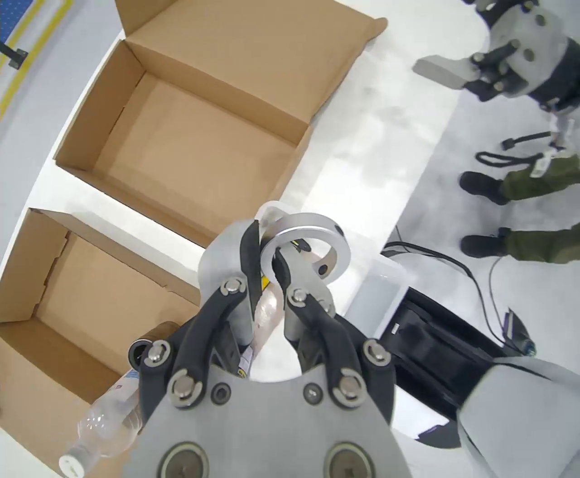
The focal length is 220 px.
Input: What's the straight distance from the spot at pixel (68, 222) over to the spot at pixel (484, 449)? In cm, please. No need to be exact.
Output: 77
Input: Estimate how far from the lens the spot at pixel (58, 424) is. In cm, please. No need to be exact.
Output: 32
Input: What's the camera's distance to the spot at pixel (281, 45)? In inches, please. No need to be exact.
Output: 12
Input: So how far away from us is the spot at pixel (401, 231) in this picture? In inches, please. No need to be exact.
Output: 42
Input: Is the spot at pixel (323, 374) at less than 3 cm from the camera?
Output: Nope
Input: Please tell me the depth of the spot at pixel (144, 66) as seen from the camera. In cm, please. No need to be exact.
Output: 34
